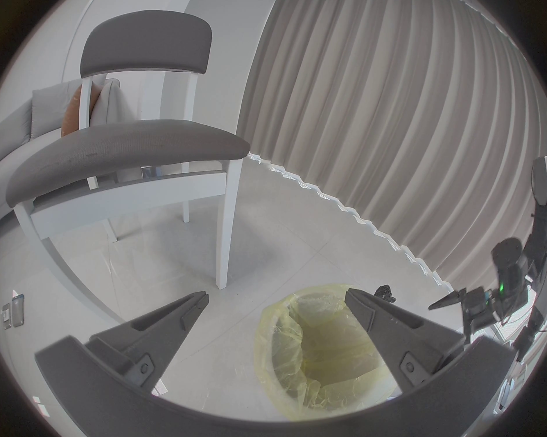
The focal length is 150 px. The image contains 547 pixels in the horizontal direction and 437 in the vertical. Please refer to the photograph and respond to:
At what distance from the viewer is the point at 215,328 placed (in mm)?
351

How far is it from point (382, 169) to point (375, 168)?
5.7 centimetres

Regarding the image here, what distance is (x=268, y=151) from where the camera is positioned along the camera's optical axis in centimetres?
162.5

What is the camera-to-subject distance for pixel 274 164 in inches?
63.79

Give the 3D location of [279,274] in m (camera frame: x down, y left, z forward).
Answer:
(0.219, -0.024, 0.565)

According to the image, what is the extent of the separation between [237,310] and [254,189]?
848 mm

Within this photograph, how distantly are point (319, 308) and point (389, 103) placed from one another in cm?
136.2

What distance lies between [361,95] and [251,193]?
1.157m

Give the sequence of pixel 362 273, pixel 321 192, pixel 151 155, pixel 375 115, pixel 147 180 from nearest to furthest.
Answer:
pixel 151 155
pixel 147 180
pixel 362 273
pixel 375 115
pixel 321 192

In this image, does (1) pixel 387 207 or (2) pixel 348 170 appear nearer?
(1) pixel 387 207

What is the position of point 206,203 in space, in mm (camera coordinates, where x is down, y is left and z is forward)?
(-86, 381, 805)

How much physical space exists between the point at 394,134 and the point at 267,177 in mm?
1117

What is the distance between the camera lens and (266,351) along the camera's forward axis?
0.554ft

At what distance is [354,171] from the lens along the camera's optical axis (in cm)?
112.1

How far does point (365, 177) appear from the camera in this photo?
1.057m

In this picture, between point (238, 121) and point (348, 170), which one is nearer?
point (348, 170)

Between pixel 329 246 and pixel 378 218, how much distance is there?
0.633 m

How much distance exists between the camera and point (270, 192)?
1.121m

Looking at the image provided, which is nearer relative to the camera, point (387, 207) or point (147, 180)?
point (147, 180)

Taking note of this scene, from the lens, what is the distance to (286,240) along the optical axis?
73.9 cm

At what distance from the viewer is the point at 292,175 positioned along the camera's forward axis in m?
1.540

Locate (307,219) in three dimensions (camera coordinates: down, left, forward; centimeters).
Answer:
(0.9, -21.8, 94.8)

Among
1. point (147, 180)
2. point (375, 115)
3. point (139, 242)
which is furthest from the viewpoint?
point (375, 115)
